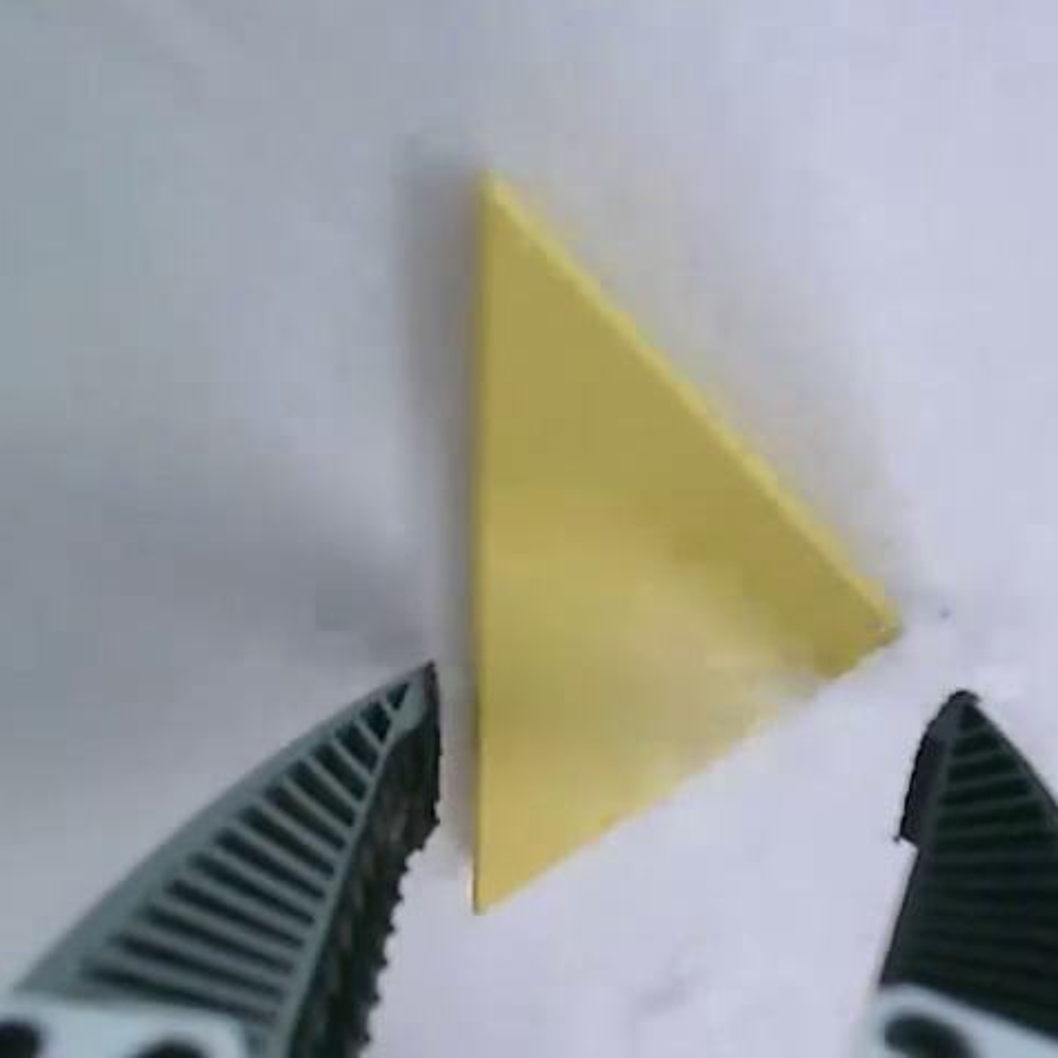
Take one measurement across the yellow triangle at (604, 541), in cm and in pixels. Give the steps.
True size ≈ 4.4 cm
Opposite edges: (472, 541), (834, 541)
Apparent size = 834 - 472 = 362 px
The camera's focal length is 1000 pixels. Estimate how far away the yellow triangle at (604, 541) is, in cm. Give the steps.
Distance from the camera = focal length * true size / apparent size = 1000 * 4.4 / 362 = 12.2 cm
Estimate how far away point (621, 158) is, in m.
0.10
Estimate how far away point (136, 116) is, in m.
0.10
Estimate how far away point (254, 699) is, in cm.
13.3
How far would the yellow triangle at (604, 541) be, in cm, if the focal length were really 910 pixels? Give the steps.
Distance from the camera = focal length * true size / apparent size = 910 * 4.4 / 362 = 11.1 cm
